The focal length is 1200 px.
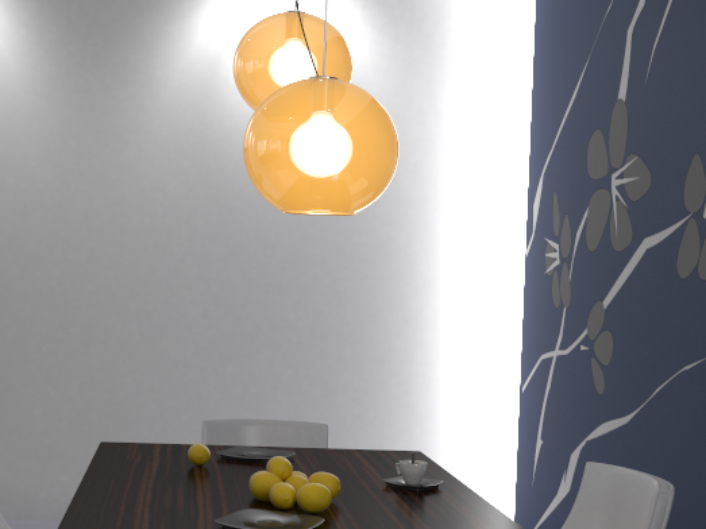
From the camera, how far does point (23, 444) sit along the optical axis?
6.41m

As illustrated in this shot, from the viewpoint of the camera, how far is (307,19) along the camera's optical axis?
3.47 m

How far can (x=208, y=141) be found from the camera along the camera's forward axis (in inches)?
259

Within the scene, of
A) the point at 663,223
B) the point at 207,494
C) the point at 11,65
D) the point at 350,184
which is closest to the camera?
the point at 350,184

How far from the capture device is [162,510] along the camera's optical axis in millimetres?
2947

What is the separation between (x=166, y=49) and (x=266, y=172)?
13.5 ft

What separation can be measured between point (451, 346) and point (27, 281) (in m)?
2.37

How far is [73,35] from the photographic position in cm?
647

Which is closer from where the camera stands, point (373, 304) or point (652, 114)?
point (652, 114)

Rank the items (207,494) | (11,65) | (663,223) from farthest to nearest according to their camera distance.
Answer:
(11,65), (663,223), (207,494)

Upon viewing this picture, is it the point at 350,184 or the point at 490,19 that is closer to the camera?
the point at 350,184

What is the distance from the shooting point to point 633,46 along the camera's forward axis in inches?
200

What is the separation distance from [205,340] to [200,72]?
1479 mm

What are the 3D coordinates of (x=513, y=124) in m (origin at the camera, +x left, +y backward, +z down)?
(-0.90, -6.81, -0.78)

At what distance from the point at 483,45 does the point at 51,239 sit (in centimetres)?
263

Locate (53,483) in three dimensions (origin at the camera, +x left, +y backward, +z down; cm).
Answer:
(164, -643, 120)

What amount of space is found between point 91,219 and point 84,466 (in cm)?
135

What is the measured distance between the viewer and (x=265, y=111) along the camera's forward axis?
2.66 meters

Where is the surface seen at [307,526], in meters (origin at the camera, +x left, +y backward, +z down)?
(0.11, -2.78, 0.61)

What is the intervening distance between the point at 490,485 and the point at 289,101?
178 inches

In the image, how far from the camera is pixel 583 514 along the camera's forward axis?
400 centimetres

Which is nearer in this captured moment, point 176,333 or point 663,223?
point 663,223

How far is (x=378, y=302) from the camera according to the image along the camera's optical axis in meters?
6.69
